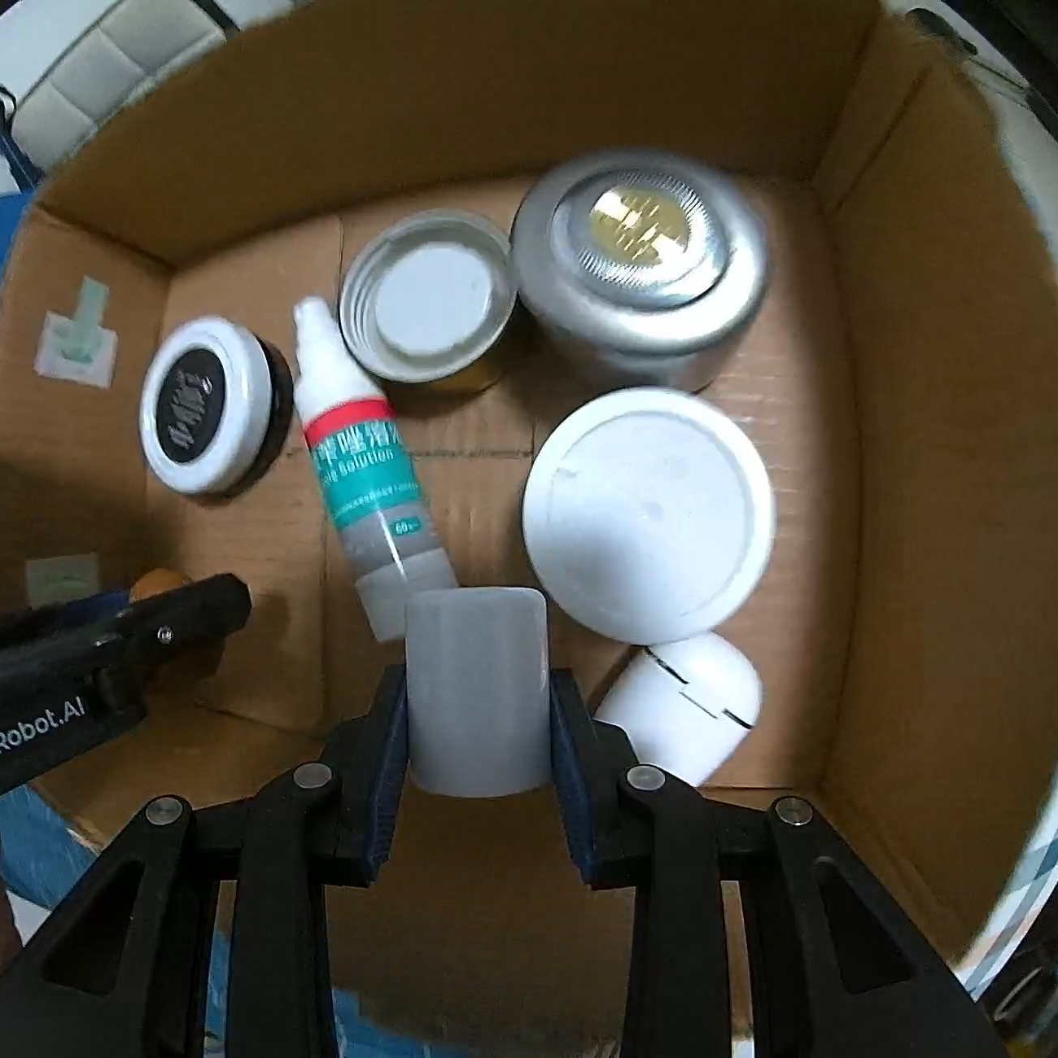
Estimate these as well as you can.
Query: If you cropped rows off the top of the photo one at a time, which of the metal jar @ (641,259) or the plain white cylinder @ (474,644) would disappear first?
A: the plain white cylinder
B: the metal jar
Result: B
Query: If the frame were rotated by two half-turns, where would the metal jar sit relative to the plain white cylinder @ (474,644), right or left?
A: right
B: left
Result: A
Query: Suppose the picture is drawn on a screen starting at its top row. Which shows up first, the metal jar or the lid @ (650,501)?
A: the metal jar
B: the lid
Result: A
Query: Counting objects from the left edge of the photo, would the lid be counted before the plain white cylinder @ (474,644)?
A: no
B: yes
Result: A
